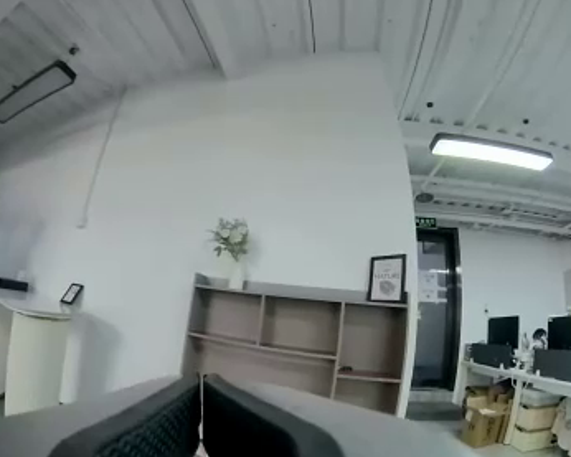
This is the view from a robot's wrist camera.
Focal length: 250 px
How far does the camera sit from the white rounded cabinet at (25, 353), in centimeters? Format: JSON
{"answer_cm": 63.1}

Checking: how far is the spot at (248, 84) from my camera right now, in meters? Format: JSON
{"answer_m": 1.659}

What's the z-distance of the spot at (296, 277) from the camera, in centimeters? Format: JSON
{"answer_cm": 117.4}

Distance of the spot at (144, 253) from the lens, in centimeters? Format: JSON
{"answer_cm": 126.7}

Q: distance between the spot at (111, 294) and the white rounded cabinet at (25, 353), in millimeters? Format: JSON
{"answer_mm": 600}

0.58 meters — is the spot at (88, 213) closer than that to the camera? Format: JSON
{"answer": false}

